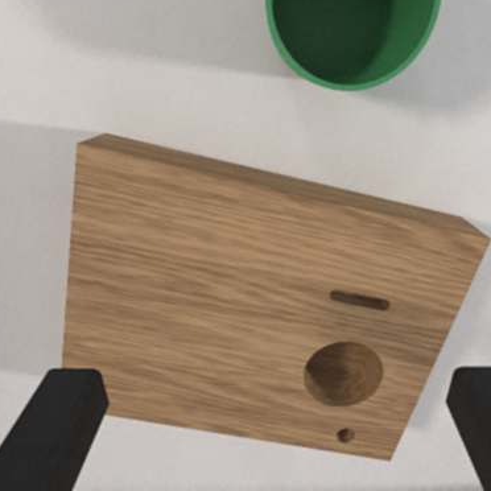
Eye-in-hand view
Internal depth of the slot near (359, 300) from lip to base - 0.3 inches
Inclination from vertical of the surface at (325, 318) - 90°
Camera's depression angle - 67°
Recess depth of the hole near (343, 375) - 0.9 inches
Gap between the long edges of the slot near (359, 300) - 0.2 inches
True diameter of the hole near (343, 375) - 1.5 inches
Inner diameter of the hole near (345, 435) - 0.4 inches
